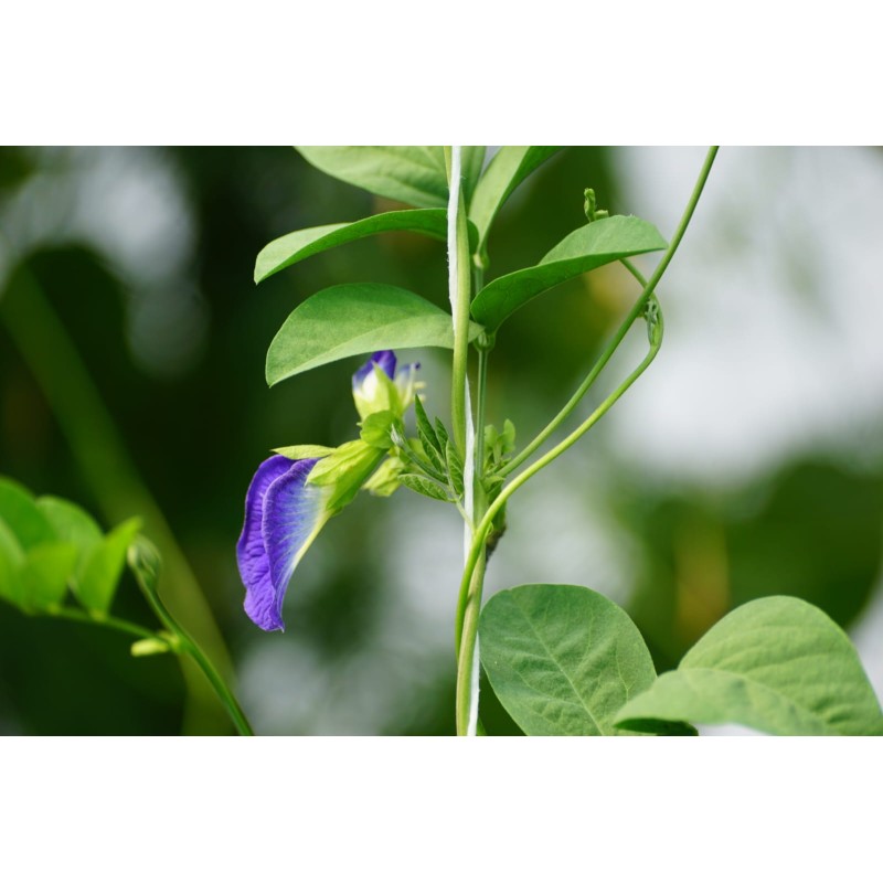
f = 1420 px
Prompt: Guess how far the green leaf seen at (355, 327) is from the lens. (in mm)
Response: 328 millimetres.

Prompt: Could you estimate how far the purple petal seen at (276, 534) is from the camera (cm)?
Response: 32.1 centimetres.

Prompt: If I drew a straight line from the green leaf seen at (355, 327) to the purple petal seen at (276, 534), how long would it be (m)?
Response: 0.051 metres.

